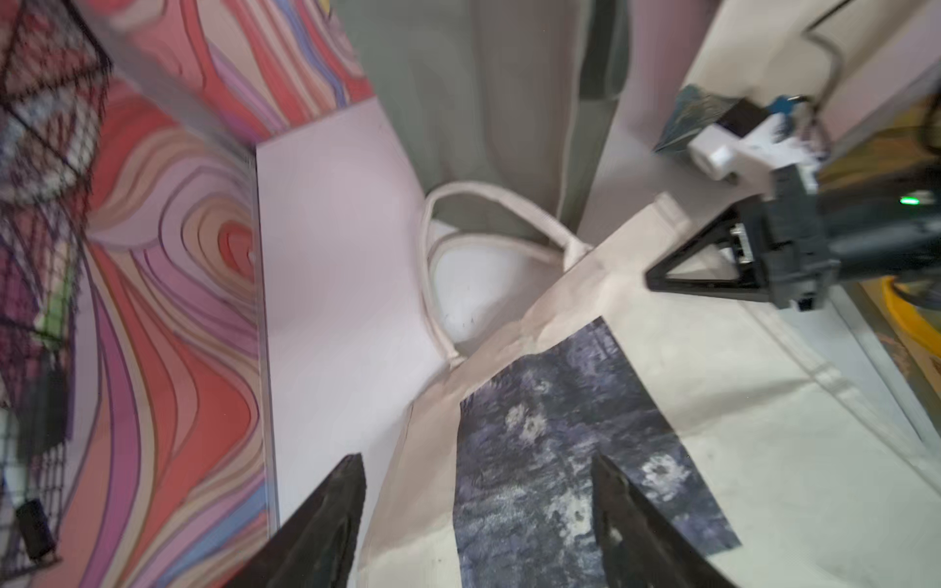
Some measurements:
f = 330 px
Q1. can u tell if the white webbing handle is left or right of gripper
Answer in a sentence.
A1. It's right for the white webbing handle.

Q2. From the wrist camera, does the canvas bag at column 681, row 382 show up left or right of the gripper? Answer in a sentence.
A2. I'd say right.

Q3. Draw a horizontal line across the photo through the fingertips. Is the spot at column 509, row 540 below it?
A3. Yes.

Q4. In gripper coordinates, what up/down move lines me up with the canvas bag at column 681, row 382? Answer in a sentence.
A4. Go 7.2 centimeters down.

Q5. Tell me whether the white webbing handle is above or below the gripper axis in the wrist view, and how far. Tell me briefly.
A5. Just 1.0 centimeters up.

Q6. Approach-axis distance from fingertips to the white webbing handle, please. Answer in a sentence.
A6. It's 30.9 centimeters.

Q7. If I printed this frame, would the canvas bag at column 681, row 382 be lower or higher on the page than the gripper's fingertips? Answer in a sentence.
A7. The canvas bag at column 681, row 382 is higher in the frame.

